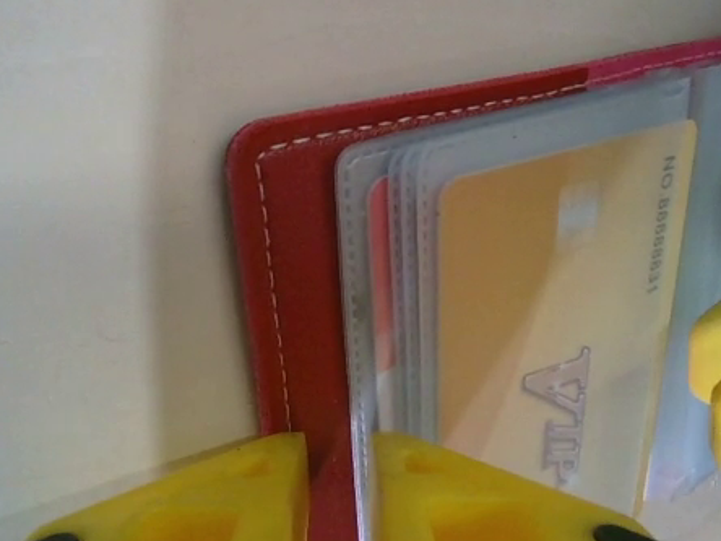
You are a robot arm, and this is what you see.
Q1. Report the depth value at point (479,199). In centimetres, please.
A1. 9.2 cm

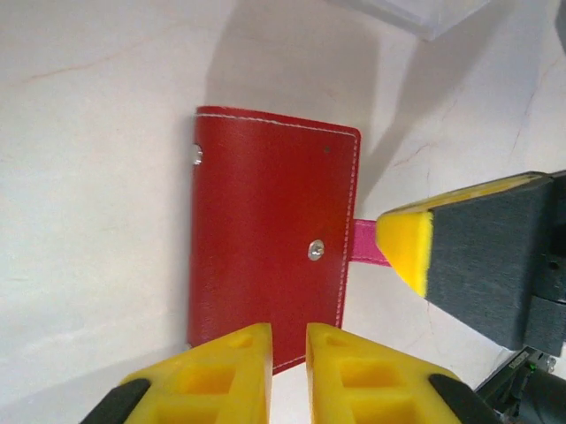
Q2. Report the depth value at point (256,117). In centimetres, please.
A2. 11.8 cm

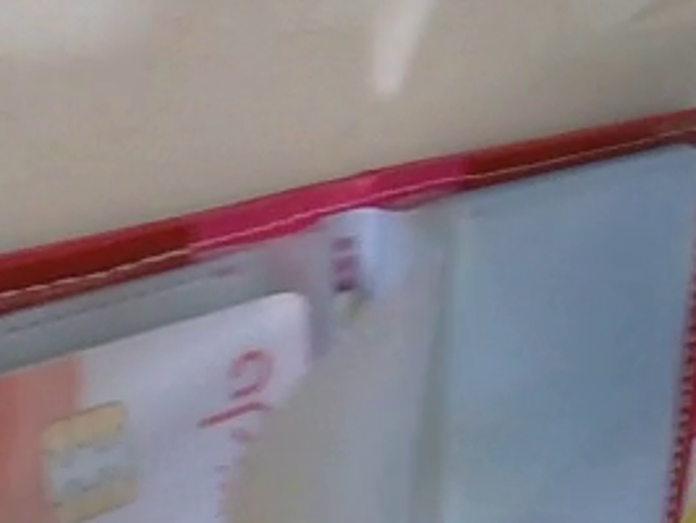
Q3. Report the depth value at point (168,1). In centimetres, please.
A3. 9.9 cm

